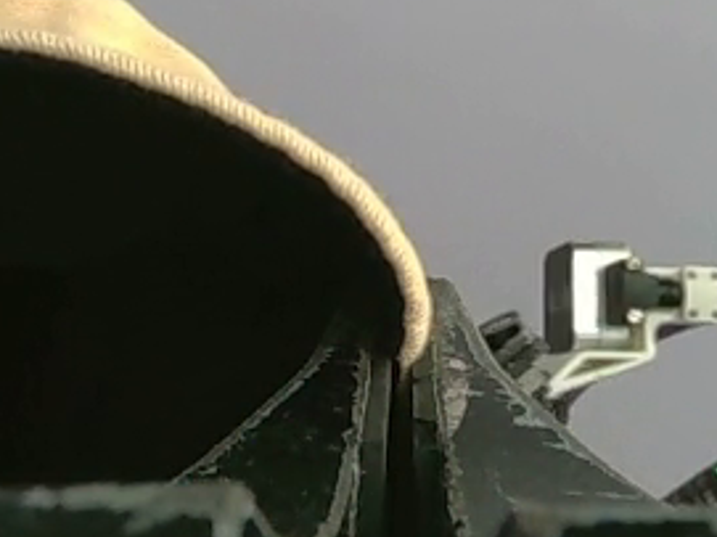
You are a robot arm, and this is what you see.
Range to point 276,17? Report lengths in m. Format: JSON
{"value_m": 0.756}
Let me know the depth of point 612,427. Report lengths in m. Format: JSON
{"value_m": 0.719}
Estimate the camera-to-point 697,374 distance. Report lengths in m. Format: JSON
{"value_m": 0.702}
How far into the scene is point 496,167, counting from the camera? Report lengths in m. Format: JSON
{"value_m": 0.724}
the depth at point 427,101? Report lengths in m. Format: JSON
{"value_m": 0.733}
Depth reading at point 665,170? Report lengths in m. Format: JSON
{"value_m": 0.695}
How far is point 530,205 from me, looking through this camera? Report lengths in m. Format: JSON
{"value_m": 0.720}
